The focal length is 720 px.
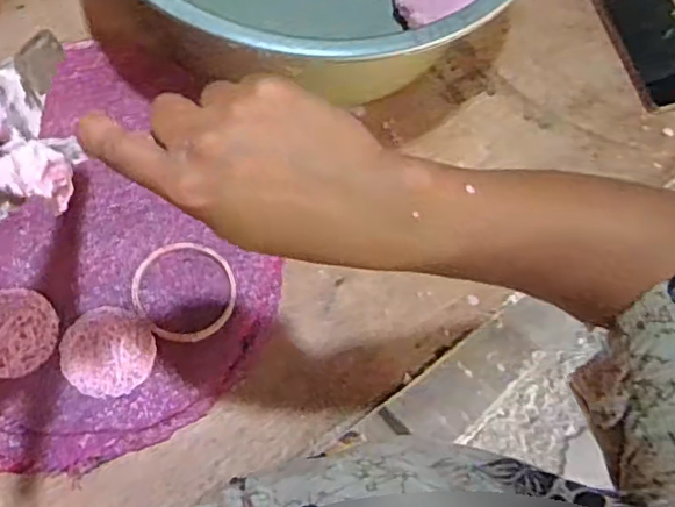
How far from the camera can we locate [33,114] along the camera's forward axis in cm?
39.7

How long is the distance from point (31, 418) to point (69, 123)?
0.874 ft

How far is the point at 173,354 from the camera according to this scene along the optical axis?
603 millimetres

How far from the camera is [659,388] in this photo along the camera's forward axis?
33.4 cm

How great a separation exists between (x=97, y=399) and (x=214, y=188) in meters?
0.343

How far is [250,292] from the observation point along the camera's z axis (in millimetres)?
626

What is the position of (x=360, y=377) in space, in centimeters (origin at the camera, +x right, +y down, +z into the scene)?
(1.9, 10.6, 62.0)

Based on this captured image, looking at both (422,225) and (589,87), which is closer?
(422,225)

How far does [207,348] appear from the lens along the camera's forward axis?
60.9cm

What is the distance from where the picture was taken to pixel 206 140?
30.2 centimetres

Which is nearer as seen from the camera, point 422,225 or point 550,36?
point 422,225

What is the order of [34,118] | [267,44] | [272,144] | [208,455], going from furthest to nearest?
[208,455]
[267,44]
[34,118]
[272,144]

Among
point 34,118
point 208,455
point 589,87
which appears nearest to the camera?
point 34,118

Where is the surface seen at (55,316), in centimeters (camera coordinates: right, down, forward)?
(-24.2, 5.4, 59.8)

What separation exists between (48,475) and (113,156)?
14.08 inches

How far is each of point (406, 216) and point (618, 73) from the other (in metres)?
0.514

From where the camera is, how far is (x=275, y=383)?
60.8 centimetres

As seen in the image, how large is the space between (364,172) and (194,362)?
34.8 cm

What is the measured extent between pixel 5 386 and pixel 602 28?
66.7cm

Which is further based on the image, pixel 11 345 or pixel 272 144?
pixel 11 345

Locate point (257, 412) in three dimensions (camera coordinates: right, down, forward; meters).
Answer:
(-0.068, 0.133, 0.603)

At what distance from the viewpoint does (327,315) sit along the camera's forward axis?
639mm

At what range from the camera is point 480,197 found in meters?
0.336
